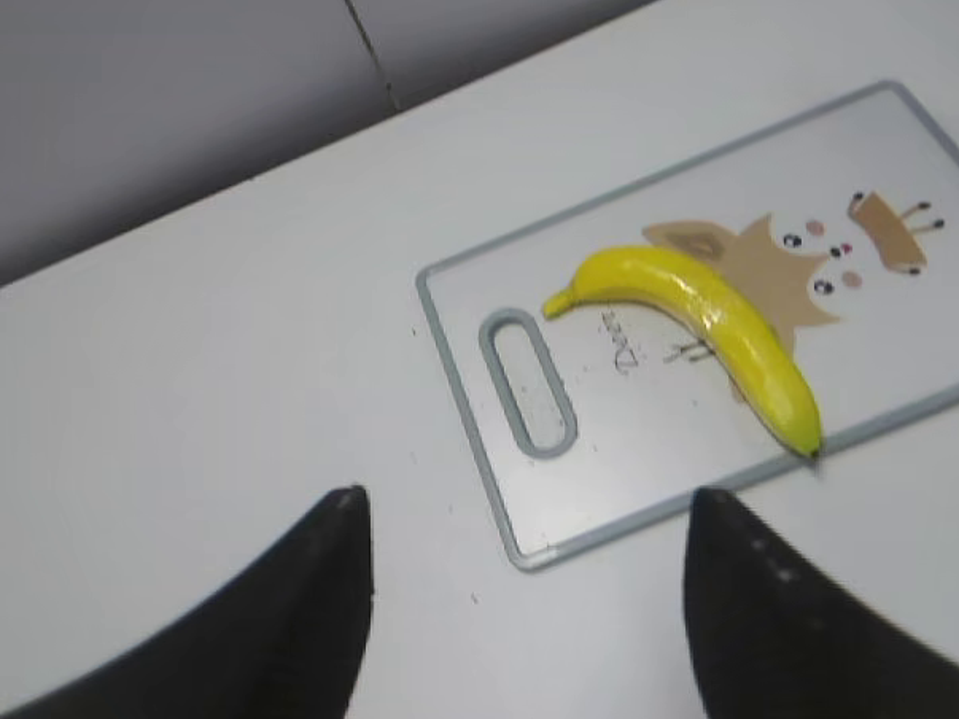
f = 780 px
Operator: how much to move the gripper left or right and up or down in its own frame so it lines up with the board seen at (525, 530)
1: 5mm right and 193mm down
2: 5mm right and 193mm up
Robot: 1
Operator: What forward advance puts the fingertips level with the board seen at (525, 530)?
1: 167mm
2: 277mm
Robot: 2
